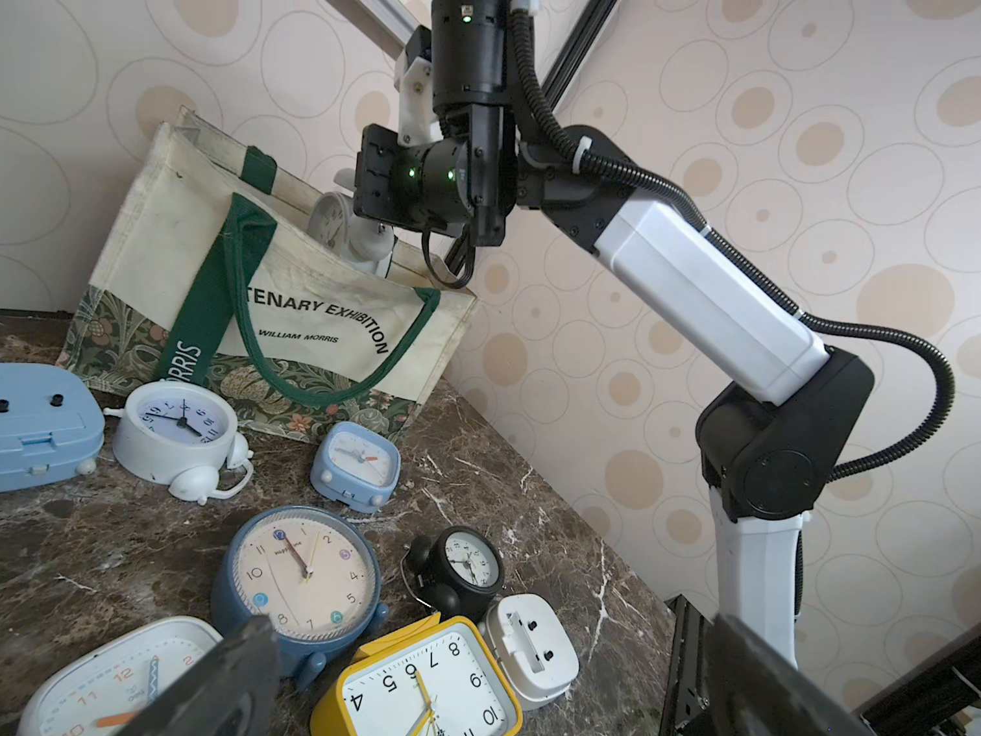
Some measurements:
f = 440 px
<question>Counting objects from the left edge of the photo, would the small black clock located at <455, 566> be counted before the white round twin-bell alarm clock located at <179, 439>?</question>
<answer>No.</answer>
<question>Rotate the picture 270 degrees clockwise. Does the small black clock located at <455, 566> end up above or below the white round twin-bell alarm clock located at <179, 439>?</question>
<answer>Above.</answer>
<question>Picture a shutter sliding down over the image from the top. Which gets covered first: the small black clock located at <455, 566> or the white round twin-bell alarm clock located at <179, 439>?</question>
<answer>The white round twin-bell alarm clock.</answer>
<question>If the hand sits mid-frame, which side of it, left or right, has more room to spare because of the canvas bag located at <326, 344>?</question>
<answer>Right.</answer>
